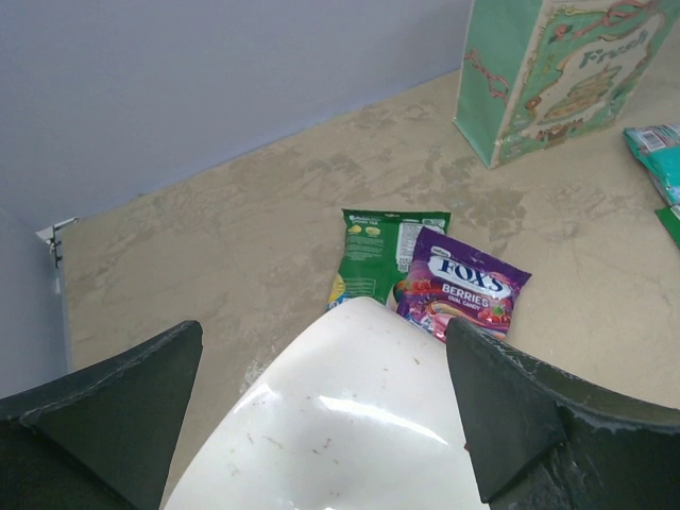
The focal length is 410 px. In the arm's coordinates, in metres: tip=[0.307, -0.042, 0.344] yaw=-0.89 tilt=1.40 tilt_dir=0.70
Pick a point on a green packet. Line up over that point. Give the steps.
Green packet: at (383, 255)
Spot straight below the gripper: (348, 389)
Gap right in the image ≈ 0.022 m
Gap up in the image ≈ 0.216 m
Image right, in the arm's axes = (cos(yaw), sin(yaw)) = (cos(-0.89), sin(-0.89)) = (0.629, -0.777)
Image up, in the arm's axes = (-sin(yaw), cos(yaw)) = (0.777, 0.629)
Move = gap right · image right + gap up · image up = 0.022 · (0.629, -0.777) + 0.216 · (0.777, 0.629) = (0.182, 0.119) m
New position = tip + move = (0.307, -0.042) + (0.182, 0.119) = (0.489, 0.077) m
Length of the move = √(0.182² + 0.119²) = 0.217 m
Lined up to begin with (within 0.02 m)? 0.217 ≥ 0.02, so no
